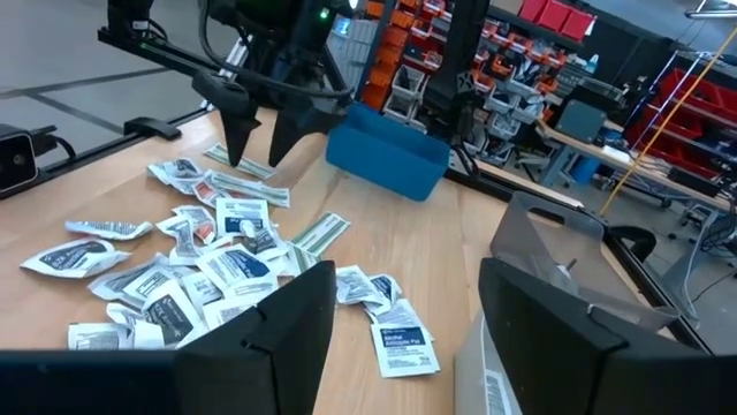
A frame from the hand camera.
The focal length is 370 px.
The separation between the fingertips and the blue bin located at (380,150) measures 446 mm.
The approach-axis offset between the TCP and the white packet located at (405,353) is 153 mm.
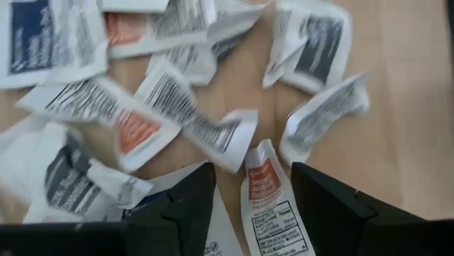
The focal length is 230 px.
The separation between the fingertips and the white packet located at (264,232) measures 28 mm.
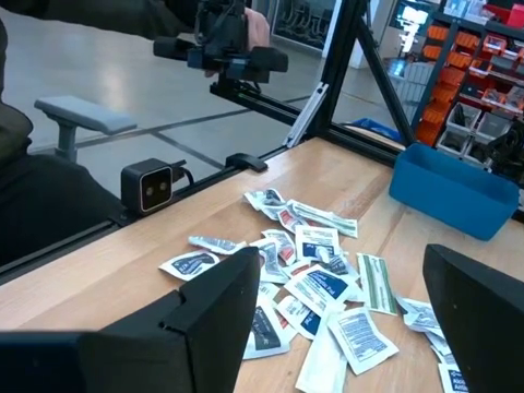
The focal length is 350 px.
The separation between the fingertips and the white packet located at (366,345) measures 226 mm.
